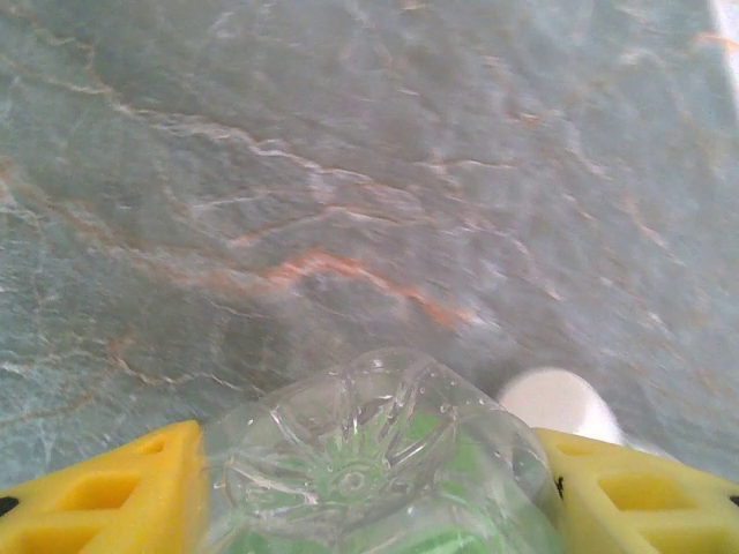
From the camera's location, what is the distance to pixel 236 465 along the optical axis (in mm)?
75

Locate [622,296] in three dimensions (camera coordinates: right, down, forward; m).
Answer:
(0.135, 0.009, 0.236)

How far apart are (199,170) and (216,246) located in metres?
0.021

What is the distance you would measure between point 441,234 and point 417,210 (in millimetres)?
14

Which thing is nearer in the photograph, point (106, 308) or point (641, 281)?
point (106, 308)

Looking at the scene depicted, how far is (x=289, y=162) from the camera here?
0.434ft

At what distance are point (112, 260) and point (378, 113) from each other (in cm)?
9.0

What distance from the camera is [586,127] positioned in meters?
0.204

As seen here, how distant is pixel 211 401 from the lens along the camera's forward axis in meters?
0.128

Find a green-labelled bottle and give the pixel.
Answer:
(370, 463)

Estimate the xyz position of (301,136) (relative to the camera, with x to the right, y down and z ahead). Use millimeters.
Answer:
(-18, -42, 134)

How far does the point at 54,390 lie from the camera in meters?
0.107

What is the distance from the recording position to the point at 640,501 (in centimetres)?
6.2

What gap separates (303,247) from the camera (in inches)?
5.41

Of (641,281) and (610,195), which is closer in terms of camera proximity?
(610,195)

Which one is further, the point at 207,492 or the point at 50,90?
the point at 50,90

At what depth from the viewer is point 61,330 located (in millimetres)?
107

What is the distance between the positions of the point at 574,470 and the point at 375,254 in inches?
3.73
